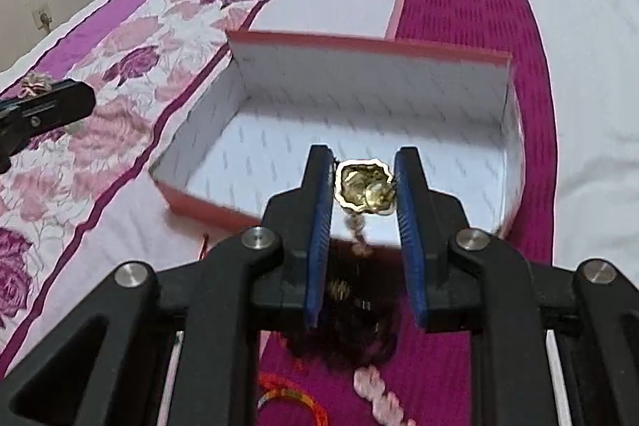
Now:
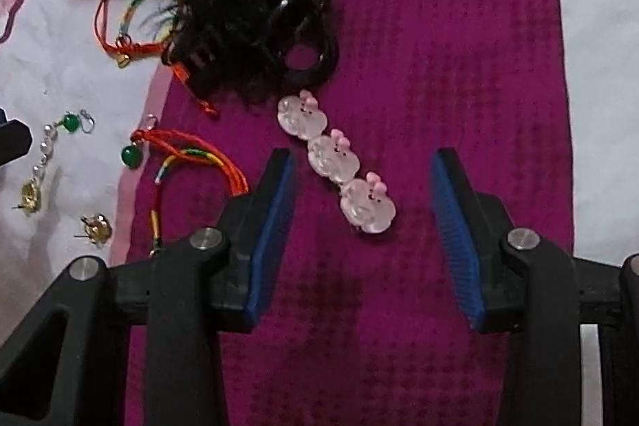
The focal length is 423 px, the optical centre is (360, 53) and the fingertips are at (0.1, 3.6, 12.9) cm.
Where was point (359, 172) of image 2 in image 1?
[403, 419]
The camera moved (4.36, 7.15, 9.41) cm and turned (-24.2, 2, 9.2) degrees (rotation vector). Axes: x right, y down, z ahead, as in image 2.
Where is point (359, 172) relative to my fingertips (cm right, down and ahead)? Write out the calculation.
In image 1: (403, 419)
Lens distortion: too large to triangulate
Depth by eye ≈ 14.7 cm
Right of the camera ≈ 0.0 cm
Down from the camera ≈ 4.3 cm
From the fingertips = (right, down, depth) - fingertips = (0.0, 4.3, 14.7) - (0.1, 3.6, 12.9) = (-0.1, 0.7, 1.8) cm
Would closing now pinch that exact spot? no
